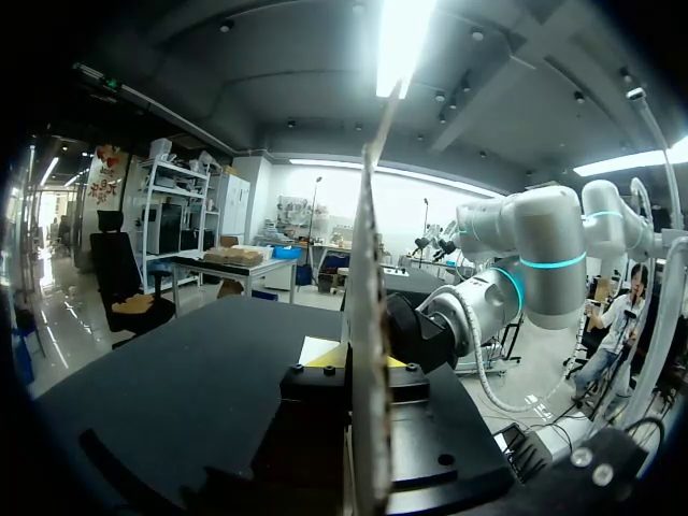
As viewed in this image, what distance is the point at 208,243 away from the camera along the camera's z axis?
10.239 feet

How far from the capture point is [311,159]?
441.4cm

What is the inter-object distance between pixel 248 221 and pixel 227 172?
118.6 cm

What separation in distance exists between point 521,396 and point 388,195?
14.488ft

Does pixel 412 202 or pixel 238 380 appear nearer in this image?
pixel 238 380

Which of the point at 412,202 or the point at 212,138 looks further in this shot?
the point at 412,202

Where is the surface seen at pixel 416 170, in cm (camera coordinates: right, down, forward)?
(130.6, -200.0, 432.0)

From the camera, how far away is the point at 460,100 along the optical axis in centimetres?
220.4

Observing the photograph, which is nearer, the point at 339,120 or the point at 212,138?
the point at 212,138

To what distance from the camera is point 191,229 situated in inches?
106.59

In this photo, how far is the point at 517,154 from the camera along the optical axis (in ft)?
10.76

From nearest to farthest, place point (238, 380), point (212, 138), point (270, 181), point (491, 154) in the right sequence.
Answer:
1. point (238, 380)
2. point (212, 138)
3. point (491, 154)
4. point (270, 181)

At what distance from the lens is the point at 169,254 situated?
2195 millimetres

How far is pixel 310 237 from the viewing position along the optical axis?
4.43 m

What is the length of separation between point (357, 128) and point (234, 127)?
2426 millimetres

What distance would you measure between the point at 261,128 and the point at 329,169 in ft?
6.10

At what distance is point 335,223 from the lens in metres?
4.75

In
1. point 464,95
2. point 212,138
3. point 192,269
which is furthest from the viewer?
point 212,138

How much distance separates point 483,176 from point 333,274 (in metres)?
3.80

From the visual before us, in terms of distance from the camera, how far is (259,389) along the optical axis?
31.0cm

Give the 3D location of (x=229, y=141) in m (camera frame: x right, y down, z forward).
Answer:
(-2.408, -2.405, 3.395)

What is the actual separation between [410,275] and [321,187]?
3674 millimetres

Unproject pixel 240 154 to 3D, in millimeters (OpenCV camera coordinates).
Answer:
(-2450, -2399, 3987)
